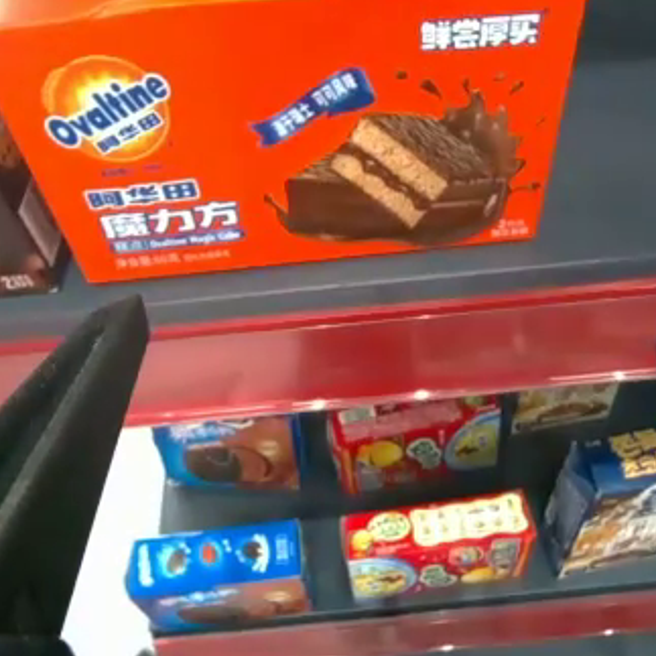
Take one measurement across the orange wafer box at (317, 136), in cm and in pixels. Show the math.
Physical size ≈ 16.5 cm
Edge pixels: (15, 136), (555, 136)
Apparent size = 555 - 15 = 540 px
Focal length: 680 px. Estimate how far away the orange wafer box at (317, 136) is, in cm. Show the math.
Distance from the camera = focal length · physical size / apparent size = 680 · 16.5 / 540 = 20.8 cm
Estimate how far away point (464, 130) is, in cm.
21.0
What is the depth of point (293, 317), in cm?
23.7
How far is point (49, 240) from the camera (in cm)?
24.1
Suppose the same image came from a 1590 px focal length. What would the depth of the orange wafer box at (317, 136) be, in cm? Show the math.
Distance from the camera = focal length · physical size / apparent size = 1590 · 16.5 / 540 = 48.6 cm
